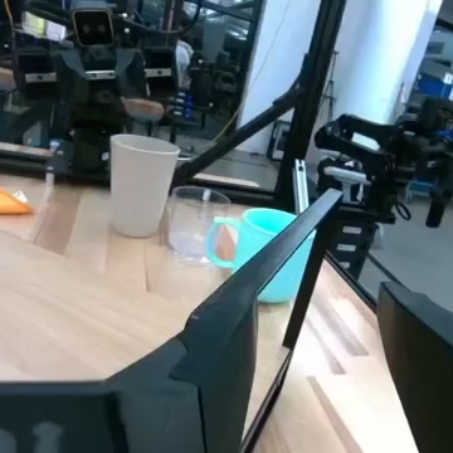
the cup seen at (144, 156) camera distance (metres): 0.50
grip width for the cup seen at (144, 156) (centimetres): 7
